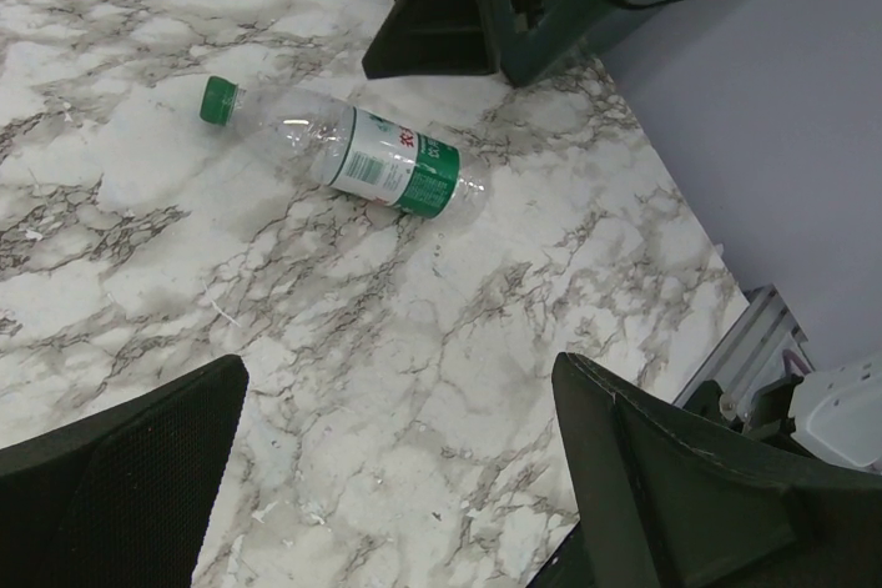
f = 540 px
Swiping on a touchscreen showing this image from the bottle at pixel <366, 156> straight over to the green cap at pixel <218, 96>, would the swipe go left or right?
A) left
B) right
A
When the gripper slides sideways to push the green cap at pixel <218, 96>, which side of the gripper trails, right or left, from the camera's view?
A) right
B) left
A
